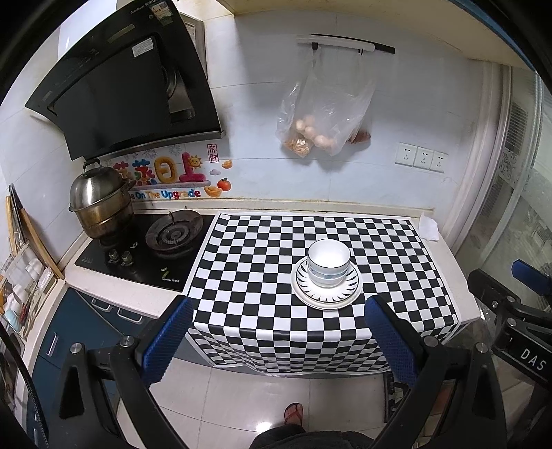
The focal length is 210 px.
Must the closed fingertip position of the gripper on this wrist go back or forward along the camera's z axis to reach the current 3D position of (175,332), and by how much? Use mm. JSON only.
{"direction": "back", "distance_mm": 39}

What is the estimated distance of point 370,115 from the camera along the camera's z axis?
599mm

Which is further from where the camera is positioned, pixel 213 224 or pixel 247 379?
pixel 247 379

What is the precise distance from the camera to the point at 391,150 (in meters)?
0.669

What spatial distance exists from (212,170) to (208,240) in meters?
0.284

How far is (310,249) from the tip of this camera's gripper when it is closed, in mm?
403

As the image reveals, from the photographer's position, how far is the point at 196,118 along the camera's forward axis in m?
0.566

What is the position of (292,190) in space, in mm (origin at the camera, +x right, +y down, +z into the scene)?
(46, -170, 829)

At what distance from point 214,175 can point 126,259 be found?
18.65 inches

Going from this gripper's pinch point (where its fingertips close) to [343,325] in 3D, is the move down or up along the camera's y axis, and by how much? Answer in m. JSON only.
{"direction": "down", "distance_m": 0.193}

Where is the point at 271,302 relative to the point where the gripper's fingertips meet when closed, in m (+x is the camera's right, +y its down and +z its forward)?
(-0.025, 0.145, 0.413)

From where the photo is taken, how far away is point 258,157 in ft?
2.450

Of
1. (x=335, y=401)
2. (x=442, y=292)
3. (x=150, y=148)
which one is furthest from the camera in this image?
(x=335, y=401)

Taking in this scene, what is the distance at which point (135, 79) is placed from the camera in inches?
14.20

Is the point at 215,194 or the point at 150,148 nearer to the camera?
the point at 150,148

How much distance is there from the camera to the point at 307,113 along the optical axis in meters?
0.576

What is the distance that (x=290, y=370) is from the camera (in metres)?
0.640

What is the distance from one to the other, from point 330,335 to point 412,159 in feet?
2.284

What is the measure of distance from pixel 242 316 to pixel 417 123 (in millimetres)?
860

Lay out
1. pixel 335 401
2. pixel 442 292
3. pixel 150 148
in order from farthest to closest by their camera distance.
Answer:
pixel 335 401, pixel 150 148, pixel 442 292

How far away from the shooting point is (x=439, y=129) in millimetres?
569

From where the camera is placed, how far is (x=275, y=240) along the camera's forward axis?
0.727 metres

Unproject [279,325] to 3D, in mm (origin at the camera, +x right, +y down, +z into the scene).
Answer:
(-3, 224, 488)

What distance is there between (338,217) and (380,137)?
0.353 m

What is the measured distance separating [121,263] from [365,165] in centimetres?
98.8

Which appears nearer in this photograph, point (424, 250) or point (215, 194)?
point (424, 250)

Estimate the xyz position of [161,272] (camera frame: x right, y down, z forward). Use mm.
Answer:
(-388, 124, 604)
